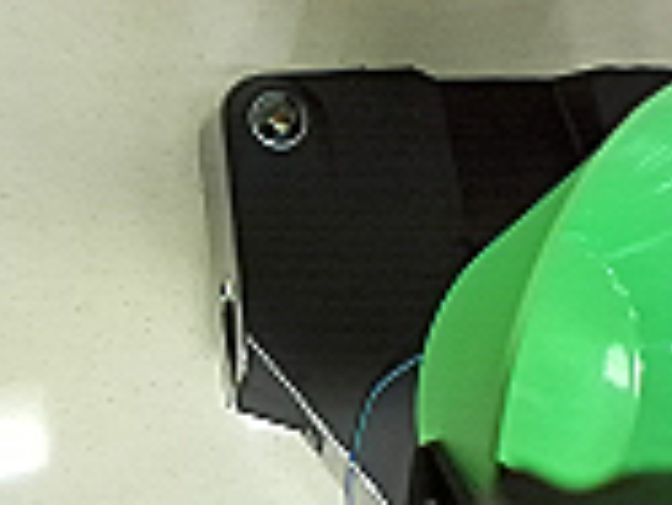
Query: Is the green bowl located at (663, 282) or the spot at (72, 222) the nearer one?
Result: green bowl located at (663, 282)
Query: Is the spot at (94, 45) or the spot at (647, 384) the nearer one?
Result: spot at (647, 384)
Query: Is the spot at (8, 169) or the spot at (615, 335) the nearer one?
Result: spot at (615, 335)
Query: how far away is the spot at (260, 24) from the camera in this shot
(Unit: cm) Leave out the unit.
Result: 78.6
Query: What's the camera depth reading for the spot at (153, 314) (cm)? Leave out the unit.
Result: 71.3
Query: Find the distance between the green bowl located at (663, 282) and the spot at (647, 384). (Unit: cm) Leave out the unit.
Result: 4.0
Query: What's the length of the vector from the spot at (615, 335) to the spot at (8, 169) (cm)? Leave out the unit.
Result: 78.8
